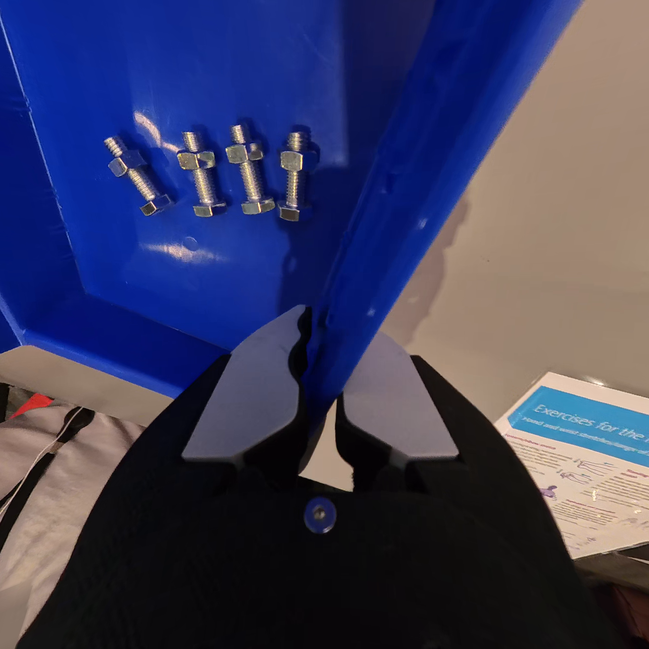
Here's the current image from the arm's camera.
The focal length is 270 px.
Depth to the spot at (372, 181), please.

12.4 centimetres

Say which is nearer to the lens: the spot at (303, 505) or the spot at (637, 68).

The spot at (303, 505)

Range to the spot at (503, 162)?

12.0 centimetres

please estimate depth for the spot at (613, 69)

9.8 centimetres

